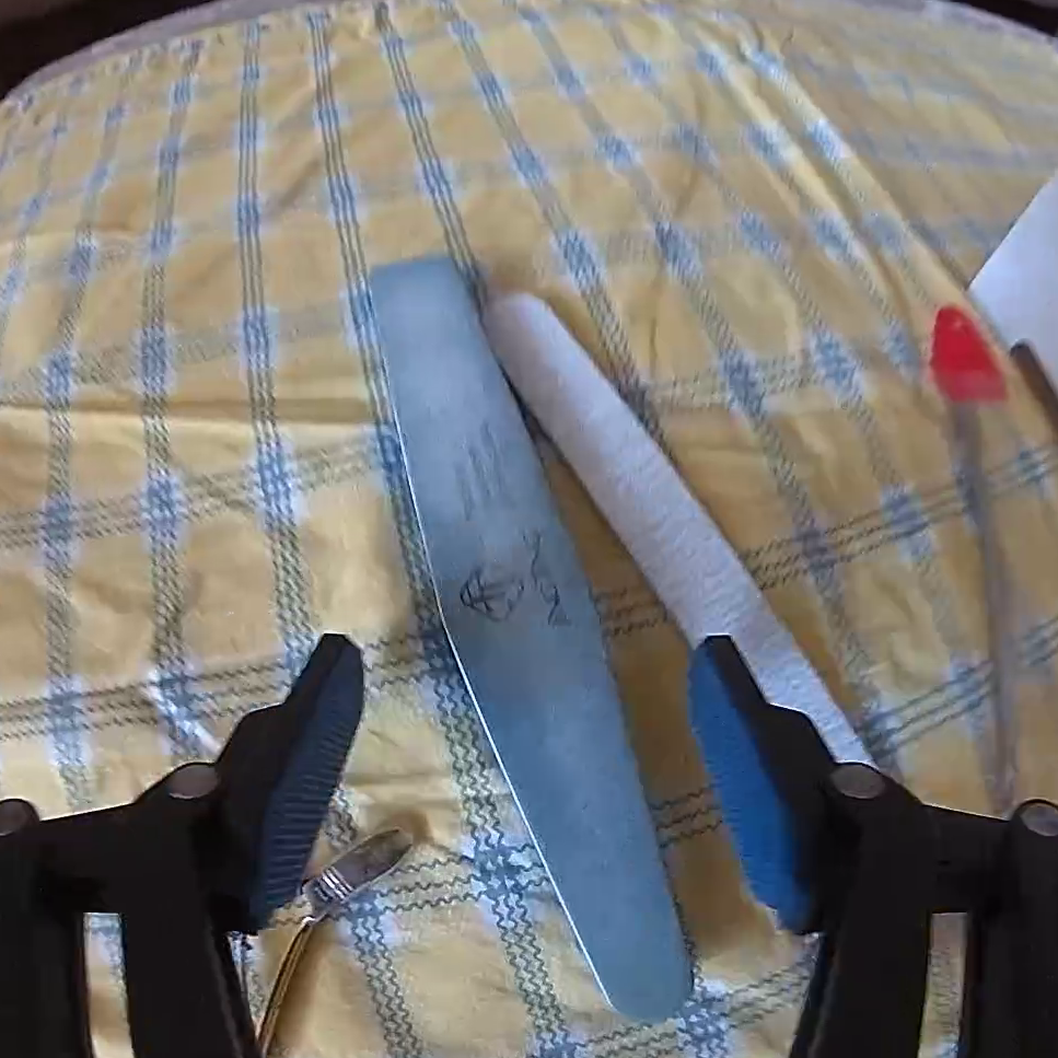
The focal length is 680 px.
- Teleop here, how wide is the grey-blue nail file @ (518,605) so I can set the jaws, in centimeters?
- 2.9 centimeters
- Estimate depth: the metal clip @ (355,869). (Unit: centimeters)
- 11.4 centimeters
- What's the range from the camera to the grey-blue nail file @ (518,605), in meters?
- 0.128 meters
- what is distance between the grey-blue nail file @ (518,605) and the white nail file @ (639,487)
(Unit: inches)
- 1.5 inches
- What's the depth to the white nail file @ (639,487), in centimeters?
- 14.7 centimeters
